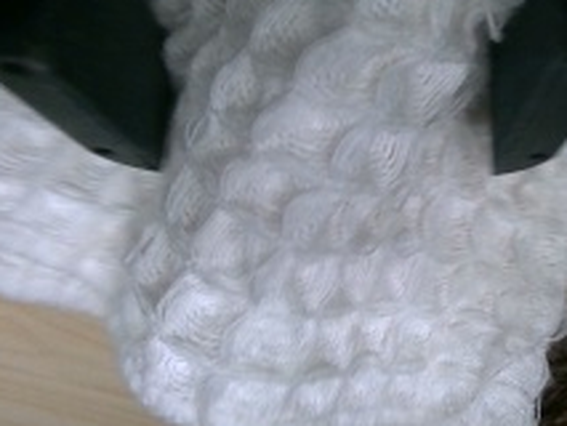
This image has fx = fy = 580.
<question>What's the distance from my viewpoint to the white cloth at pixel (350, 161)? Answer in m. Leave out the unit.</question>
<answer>0.077</answer>
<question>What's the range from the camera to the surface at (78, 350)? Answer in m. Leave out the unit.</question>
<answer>0.154</answer>
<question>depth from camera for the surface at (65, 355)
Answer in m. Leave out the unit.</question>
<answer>0.156</answer>
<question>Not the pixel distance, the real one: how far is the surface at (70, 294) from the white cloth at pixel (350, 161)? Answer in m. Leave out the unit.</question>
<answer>0.075</answer>
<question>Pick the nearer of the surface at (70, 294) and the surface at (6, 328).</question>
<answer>surface at (70, 294)</answer>
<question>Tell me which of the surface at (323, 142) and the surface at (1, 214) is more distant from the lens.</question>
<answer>surface at (1, 214)</answer>
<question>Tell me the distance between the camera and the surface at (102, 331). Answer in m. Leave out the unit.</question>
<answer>0.150</answer>
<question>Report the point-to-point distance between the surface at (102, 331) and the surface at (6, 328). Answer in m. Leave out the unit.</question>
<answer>0.023</answer>
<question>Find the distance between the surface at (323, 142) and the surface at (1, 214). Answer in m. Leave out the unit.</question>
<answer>0.068</answer>
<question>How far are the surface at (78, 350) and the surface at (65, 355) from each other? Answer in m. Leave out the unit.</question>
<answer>0.004</answer>
